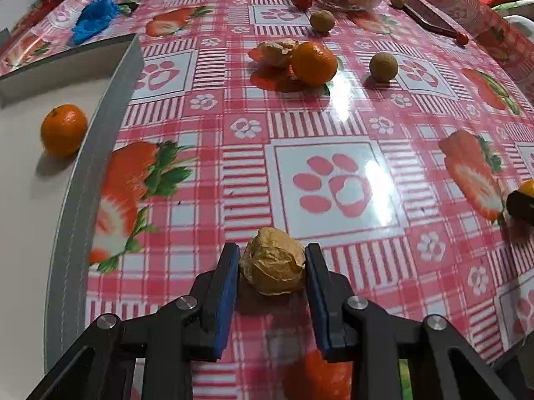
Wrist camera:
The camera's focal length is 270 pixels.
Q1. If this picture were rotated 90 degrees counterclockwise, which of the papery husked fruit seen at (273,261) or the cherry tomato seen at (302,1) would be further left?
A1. the cherry tomato

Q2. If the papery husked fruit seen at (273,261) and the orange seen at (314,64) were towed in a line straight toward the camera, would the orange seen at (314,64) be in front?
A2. no

